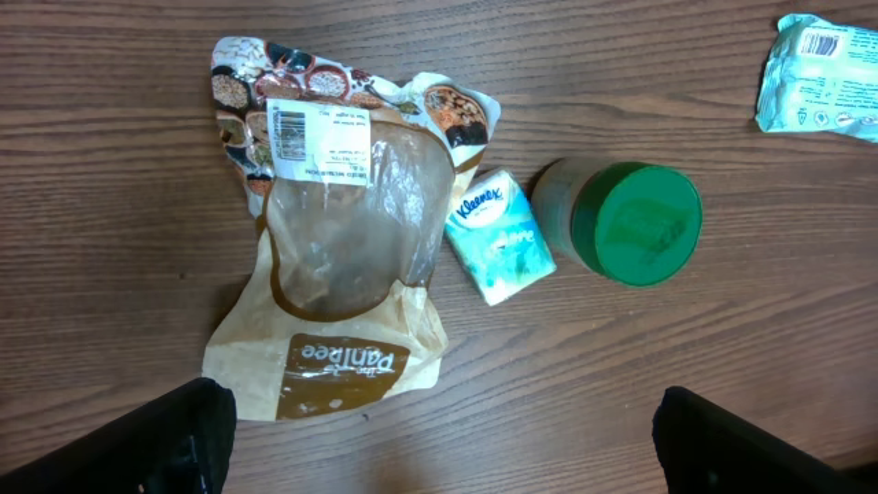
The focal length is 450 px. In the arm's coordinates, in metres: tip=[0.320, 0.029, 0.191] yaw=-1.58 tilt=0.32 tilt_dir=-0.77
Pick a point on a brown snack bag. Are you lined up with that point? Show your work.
Brown snack bag: pixel (354, 148)
Going straight down, the gripper lands at: (375, 245)
Gap right in the image ≈ -0.010 m
Gap up in the image ≈ 0.053 m
Image right, in the arm's axes = (cos(yaw), sin(yaw)) = (cos(-1.58), sin(-1.58)) = (-0.009, -1.000)
Image up, in the arm's axes = (-sin(yaw), cos(yaw)) = (1.000, -0.009)
Move = gap right · image right + gap up · image up = -0.010 · (-0.009, -1.000) + 0.053 · (1.000, -0.009) = (0.053, 0.010) m
Target = tip + move = (0.320, 0.029) + (0.053, 0.010) = (0.373, 0.039) m
Length of the move = √(0.053² + 0.010²) = 0.054 m
Lined up (within 0.02 m)? 0.054 ≥ 0.02, so no
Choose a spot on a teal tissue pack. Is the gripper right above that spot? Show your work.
Teal tissue pack: pixel (491, 228)
Going straight down, the gripper lands at: (375, 245)
Gap right in the image ≈ 0.072 m
Gap up in the image ≈ 0.006 m
Image right, in the arm's axes = (cos(yaw), sin(yaw)) = (cos(-1.58), sin(-1.58)) = (-0.009, -1.000)
Image up, in the arm's axes = (-sin(yaw), cos(yaw)) = (1.000, -0.009)
Move = gap right · image right + gap up · image up = 0.072 · (-0.009, -1.000) + 0.006 · (1.000, -0.009) = (0.005, -0.072) m
Target = tip + move = (0.320, 0.029) + (0.005, -0.072) = (0.325, -0.043) m
Length of the move = √(0.005² + (-0.072)²) = 0.072 m
Lined up (within 0.02 m)? 0.072 ≥ 0.02, so no
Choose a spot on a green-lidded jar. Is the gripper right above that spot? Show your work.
Green-lidded jar: pixel (620, 213)
Going straight down, the gripper lands at: (375, 245)
Gap right in the image ≈ 0.123 m
Gap up in the image ≈ 0.021 m
Image right, in the arm's axes = (cos(yaw), sin(yaw)) = (cos(-1.58), sin(-1.58)) = (-0.009, -1.000)
Image up, in the arm's axes = (-sin(yaw), cos(yaw)) = (1.000, -0.009)
Move = gap right · image right + gap up · image up = 0.123 · (-0.009, -1.000) + 0.021 · (1.000, -0.009) = (0.020, -0.123) m
Target = tip + move = (0.320, 0.029) + (0.020, -0.123) = (0.340, -0.094) m
Length of the move = √(0.020² + (-0.123)²) = 0.125 m
Lined up (within 0.02 m)? 0.125 ≥ 0.02, so no
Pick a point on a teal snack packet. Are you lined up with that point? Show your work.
Teal snack packet: pixel (818, 96)
Going straight down, the gripper lands at: (375, 245)
Gap right in the image ≈ 0.316 m
Gap up in the image ≈ 0.092 m
Image right, in the arm's axes = (cos(yaw), sin(yaw)) = (cos(-1.58), sin(-1.58)) = (-0.009, -1.000)
Image up, in the arm's axes = (-sin(yaw), cos(yaw)) = (1.000, -0.009)
Move = gap right · image right + gap up · image up = 0.316 · (-0.009, -1.000) + 0.092 · (1.000, -0.009) = (0.089, -0.317) m
Target = tip + move = (0.320, 0.029) + (0.089, -0.317) = (0.409, -0.288) m
Length of the move = √(0.089² + (-0.317)²) = 0.329 m
Lined up (within 0.02 m)? 0.329 ≥ 0.02, so no
